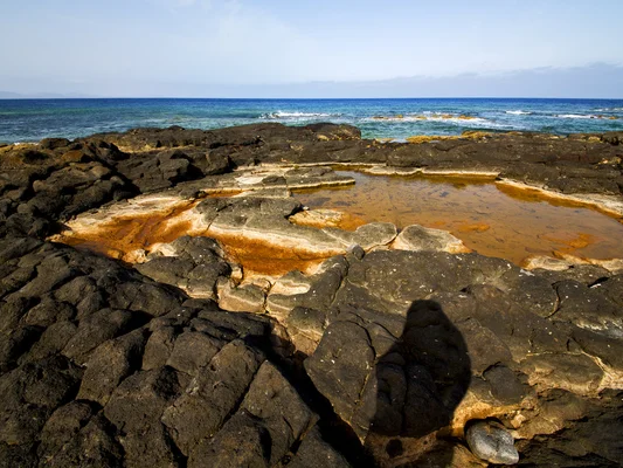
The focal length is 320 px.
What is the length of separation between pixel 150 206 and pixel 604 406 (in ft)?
51.4

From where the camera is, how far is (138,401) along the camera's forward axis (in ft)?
14.3

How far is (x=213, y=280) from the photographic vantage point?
26.3 ft

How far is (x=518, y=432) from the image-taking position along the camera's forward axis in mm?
4658

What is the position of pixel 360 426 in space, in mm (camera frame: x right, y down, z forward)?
(708, 2767, 4535)

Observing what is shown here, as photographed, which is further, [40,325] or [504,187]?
[504,187]

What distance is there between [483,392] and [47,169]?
1881 cm

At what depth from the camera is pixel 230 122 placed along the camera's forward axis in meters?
56.9

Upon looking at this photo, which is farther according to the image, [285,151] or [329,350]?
[285,151]

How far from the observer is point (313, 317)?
6.46 m

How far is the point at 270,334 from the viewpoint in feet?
21.0

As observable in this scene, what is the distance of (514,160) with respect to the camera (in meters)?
20.2

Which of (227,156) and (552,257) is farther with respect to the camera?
(227,156)

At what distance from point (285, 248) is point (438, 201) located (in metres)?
8.59

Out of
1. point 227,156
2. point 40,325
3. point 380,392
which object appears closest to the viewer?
point 380,392

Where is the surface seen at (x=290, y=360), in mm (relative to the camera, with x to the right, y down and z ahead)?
(-391, 2365, 5886)

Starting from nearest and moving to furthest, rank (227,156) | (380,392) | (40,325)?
(380,392) < (40,325) < (227,156)

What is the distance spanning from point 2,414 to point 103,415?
131cm

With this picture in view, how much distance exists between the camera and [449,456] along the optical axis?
4.31 m

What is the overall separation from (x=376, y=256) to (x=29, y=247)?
9.26 metres

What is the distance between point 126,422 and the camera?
417cm

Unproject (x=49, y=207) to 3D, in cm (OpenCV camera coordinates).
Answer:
(-1053, -106, 1275)

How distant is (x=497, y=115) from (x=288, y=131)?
60.5 meters
